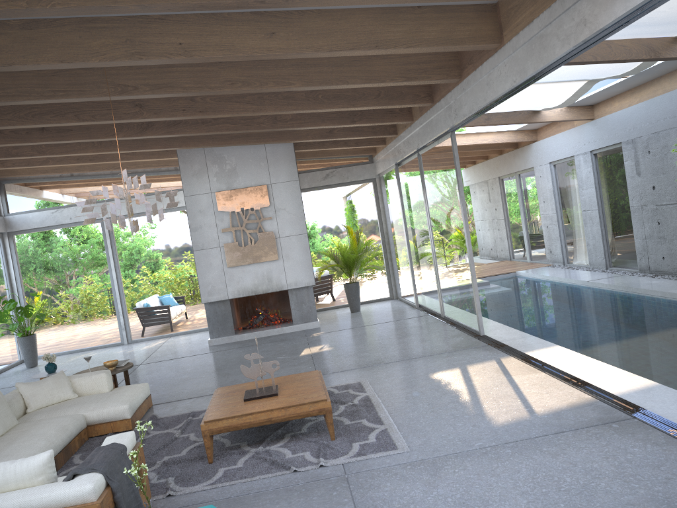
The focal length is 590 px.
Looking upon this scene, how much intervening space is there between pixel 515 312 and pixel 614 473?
607 cm

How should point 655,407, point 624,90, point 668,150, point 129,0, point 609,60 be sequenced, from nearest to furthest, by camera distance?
point 129,0 → point 655,407 → point 609,60 → point 668,150 → point 624,90

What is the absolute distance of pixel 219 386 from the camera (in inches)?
285

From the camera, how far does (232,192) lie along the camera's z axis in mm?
10347

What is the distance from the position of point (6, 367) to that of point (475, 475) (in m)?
10.5

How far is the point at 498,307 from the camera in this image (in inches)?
397

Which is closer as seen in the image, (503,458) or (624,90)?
(503,458)

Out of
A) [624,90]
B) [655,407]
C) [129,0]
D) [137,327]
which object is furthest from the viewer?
[137,327]

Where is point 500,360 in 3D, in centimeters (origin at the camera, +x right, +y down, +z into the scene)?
(177, 117, 643)

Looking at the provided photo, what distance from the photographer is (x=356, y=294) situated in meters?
11.7

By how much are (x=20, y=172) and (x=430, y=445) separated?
1039 cm

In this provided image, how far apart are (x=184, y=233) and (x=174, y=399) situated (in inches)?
238

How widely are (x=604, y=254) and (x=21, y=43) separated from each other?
11.1 metres

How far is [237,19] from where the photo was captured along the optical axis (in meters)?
5.12

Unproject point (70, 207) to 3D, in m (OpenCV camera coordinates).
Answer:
(-5.54, -0.96, 12.12)

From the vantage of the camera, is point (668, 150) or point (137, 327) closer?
point (668, 150)

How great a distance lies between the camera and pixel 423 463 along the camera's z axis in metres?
4.06

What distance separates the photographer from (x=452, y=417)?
4.89 m

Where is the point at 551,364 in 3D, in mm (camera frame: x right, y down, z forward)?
(2167, 1129, 5977)

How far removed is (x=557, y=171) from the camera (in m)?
13.7

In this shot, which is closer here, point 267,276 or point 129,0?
point 129,0

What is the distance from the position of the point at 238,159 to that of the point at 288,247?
5.86ft

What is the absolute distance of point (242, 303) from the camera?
41.1 ft
